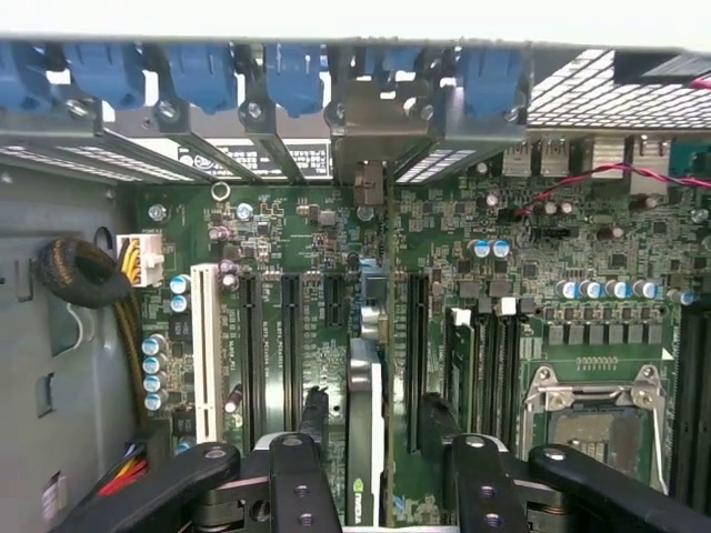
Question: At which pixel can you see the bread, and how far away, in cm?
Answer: I can't see the bread here.

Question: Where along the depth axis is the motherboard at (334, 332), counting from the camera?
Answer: Estimated at 21.8 centimeters.

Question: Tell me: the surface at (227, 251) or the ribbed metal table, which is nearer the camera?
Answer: This image doesn't seem to have a ribbed metal table in it.

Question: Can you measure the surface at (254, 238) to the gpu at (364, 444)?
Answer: About 11.3 centimeters.

